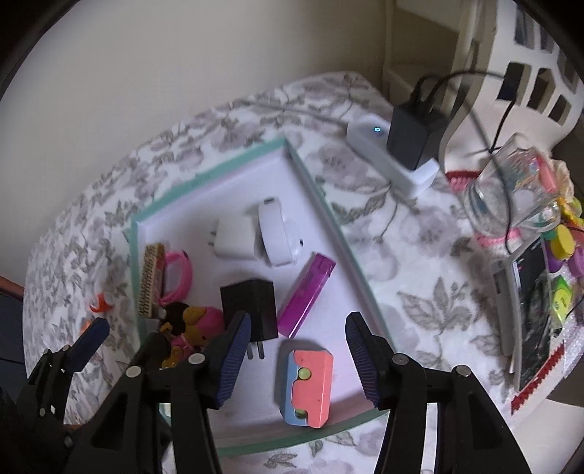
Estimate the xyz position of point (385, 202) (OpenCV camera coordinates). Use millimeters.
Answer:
(96, -59, 222)

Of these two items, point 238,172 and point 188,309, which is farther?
point 238,172

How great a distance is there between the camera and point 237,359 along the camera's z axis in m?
0.090

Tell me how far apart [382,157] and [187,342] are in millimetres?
266

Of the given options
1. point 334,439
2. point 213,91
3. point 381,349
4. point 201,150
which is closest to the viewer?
point 381,349

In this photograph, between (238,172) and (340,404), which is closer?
(340,404)

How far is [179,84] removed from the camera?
0.278 metres

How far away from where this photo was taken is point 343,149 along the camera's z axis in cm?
25.3

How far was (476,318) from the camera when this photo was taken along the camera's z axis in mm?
166

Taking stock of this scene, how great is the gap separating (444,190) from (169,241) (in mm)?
339

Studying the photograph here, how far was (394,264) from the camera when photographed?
0.656 feet

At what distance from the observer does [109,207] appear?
302 millimetres

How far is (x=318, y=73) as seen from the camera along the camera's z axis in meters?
0.333

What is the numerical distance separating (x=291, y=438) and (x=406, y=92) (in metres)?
0.520

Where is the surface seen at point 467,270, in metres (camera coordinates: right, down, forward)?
(0.177, 0.014, 0.183)

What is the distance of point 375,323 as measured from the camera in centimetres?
18.1

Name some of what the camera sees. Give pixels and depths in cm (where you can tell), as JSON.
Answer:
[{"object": "black plug charger", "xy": [250, 310]}, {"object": "purple lighter", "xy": [307, 295], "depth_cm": 19.3}, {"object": "power strip", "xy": [394, 164], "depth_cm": 20.6}]

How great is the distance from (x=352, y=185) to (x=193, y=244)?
19.0 centimetres
